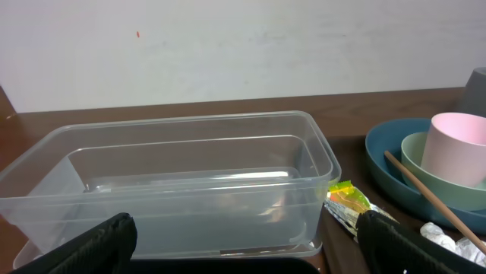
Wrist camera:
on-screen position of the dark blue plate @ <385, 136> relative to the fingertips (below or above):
above
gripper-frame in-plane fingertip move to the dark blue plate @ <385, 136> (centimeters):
right 22.0, then down 9.5
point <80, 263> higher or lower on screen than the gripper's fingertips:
lower
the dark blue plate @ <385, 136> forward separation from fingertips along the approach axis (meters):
0.275
